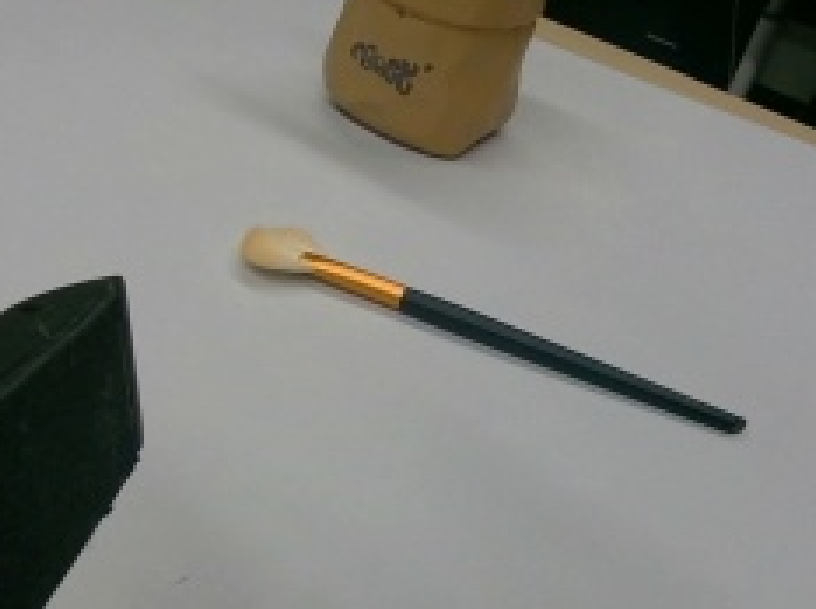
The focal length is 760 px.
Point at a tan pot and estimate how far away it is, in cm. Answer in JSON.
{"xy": [425, 54], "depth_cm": 29.4}
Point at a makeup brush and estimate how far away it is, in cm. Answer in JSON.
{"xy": [281, 250], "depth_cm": 23.9}
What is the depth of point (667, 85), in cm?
48.5
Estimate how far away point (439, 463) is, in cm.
19.7
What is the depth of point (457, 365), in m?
0.23
